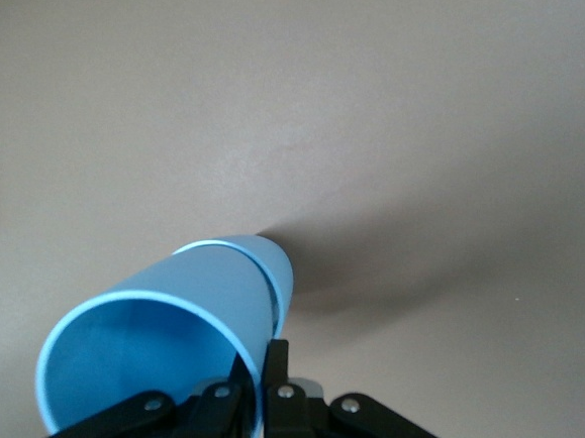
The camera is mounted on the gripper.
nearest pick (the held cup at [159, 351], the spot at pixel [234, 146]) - The held cup at [159, 351]
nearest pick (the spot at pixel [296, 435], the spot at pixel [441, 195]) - The spot at pixel [296, 435]
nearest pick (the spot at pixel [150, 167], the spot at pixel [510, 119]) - The spot at pixel [510, 119]
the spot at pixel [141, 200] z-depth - 34 centimeters
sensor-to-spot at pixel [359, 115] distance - 30 centimeters
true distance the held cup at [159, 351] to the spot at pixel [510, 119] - 28 centimeters
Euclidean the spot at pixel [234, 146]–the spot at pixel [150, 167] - 8 centimeters
